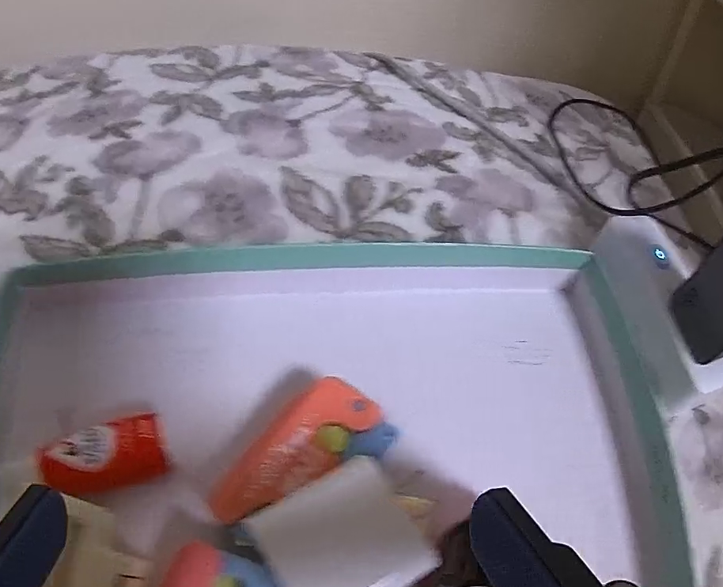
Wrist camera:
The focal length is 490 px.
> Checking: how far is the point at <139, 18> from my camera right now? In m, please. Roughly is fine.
Approximately 0.35 m
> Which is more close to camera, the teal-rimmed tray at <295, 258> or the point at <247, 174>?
The teal-rimmed tray at <295, 258>
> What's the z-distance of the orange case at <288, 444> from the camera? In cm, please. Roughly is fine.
Approximately 16 cm
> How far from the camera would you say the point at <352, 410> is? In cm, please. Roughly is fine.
Approximately 17 cm
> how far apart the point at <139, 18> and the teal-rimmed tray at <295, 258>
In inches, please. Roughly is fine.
Approximately 12 in
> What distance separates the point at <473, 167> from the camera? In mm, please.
Approximately 307 mm
